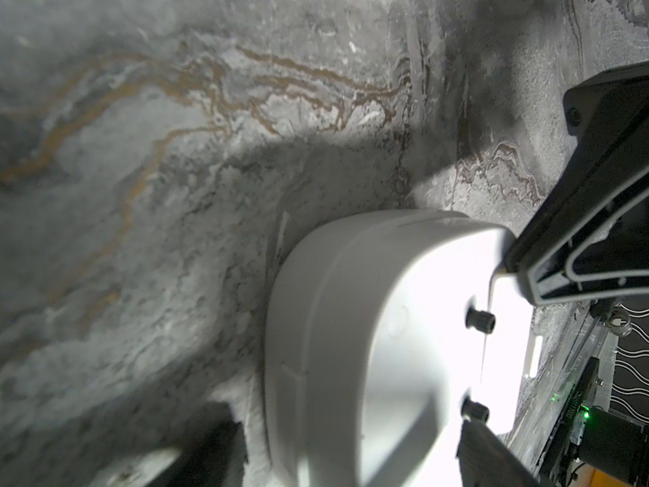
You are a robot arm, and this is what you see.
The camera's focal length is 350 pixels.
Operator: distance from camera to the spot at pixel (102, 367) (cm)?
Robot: approximately 7.4 cm
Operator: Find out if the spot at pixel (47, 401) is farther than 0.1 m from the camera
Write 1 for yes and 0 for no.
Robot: 0
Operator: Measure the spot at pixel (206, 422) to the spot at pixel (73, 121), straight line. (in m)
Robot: approximately 0.069 m
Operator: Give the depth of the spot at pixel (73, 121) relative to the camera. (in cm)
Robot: approximately 6.5 cm
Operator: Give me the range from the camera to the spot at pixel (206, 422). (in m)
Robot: approximately 0.091 m
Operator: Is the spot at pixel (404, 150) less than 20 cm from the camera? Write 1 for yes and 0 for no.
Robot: 1
